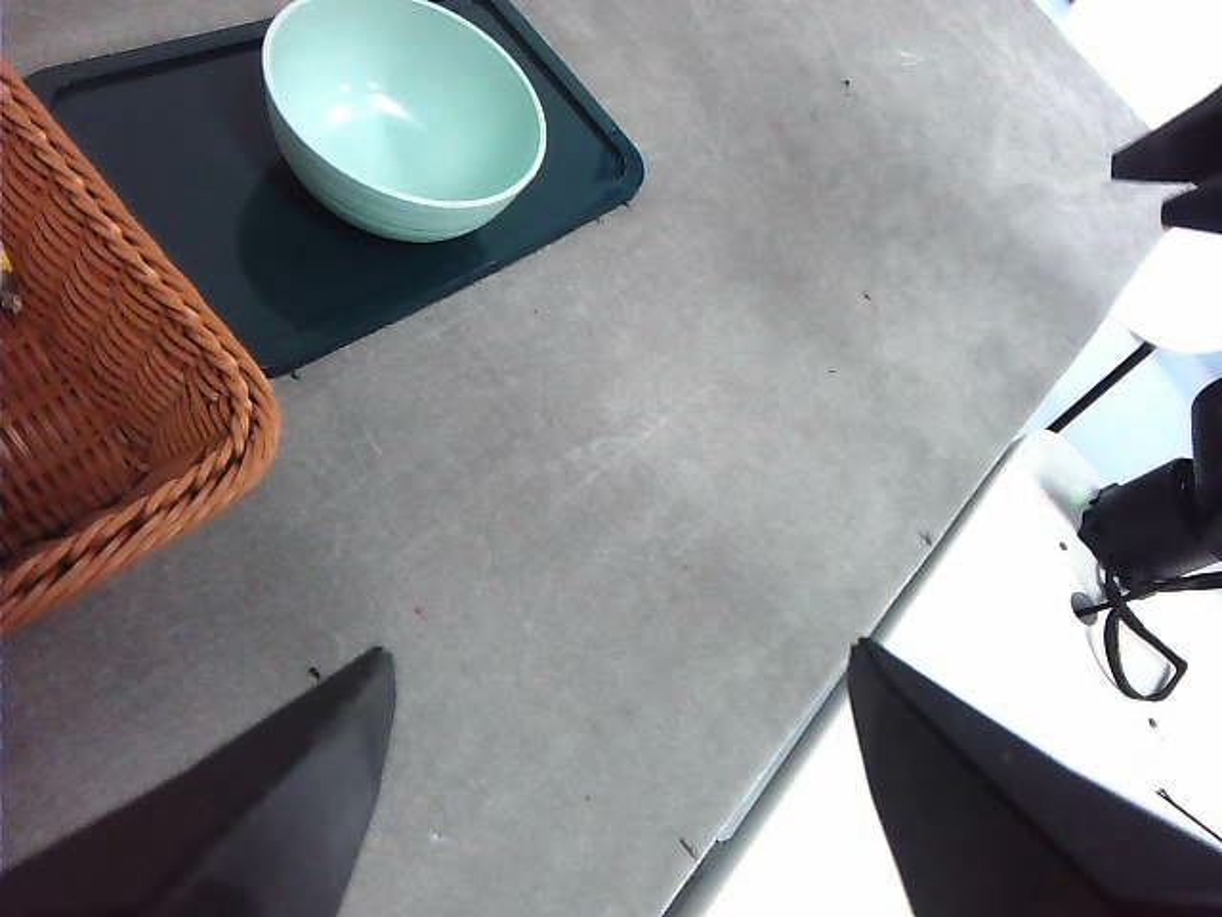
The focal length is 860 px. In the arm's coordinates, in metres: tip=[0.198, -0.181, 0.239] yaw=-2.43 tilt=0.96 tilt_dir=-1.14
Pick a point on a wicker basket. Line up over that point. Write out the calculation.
Wicker basket: at (138, 415)
Going straight down, the gripper lands at: (395, 864)
Offset right in the picture ≈ -0.112 m
Offset up in the picture ≈ 0.135 m
Picture right, in the arm's axes = (cos(yaw), sin(yaw)) = (cos(-2.43), sin(-2.43)) = (-0.757, -0.653)
Picture up, in the arm's axes = (-sin(yaw), cos(yaw)) = (0.653, -0.757)
Move = offset right · picture right + offset up · picture up = -0.112 · (-0.757, -0.653) + 0.135 · (0.653, -0.757) = (0.173, -0.029) m
Goal = tip + move = (0.198, -0.181) + (0.173, -0.029) = (0.371, -0.210) m
Distance to move = √(0.173² + (-0.029)²) = 0.175 m
Lined up before the move (within 0.02 m)? 0.175 ≥ 0.02, so no
